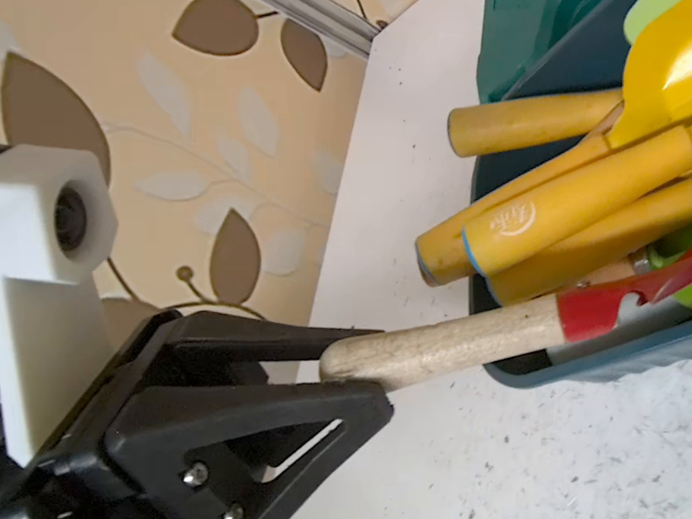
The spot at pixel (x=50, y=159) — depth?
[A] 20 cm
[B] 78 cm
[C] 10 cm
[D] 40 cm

A

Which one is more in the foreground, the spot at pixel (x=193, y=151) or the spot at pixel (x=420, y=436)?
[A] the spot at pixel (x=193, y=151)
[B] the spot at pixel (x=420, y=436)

B

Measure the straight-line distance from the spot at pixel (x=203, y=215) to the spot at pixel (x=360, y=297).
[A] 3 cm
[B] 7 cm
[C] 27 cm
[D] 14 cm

C

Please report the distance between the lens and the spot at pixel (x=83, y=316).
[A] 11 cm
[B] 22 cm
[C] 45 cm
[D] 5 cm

B

